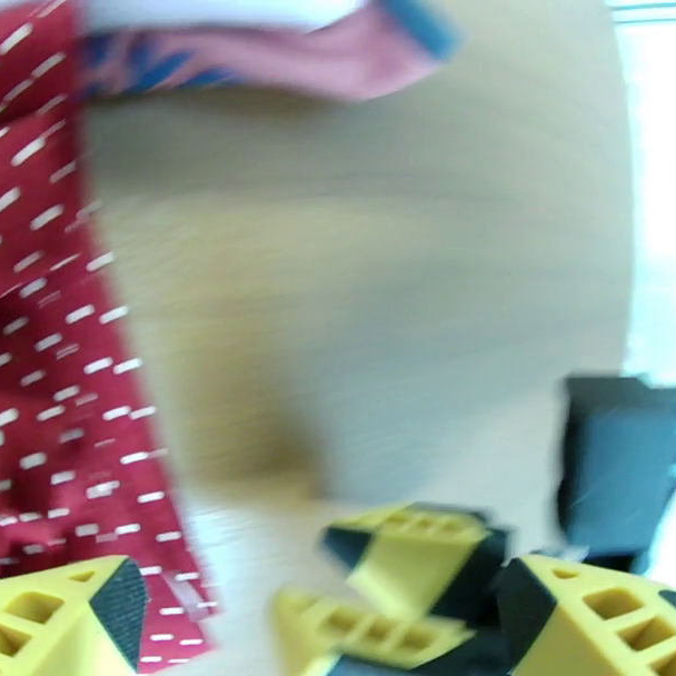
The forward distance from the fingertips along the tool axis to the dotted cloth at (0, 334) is 48 millimeters.
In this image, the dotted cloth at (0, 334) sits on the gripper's left.
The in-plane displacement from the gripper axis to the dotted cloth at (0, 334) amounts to 103 millimeters to the left and 36 millimeters up.
